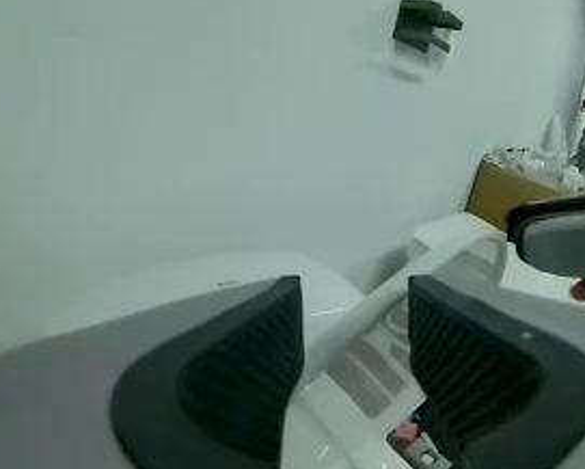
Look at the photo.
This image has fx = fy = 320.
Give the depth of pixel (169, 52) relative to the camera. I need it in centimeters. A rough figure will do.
41
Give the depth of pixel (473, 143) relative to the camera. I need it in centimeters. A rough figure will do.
120
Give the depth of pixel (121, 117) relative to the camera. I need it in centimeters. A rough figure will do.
43
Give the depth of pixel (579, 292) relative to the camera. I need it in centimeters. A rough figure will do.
14
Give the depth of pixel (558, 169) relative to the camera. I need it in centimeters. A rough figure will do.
138
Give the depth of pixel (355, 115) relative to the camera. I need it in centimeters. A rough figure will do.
69
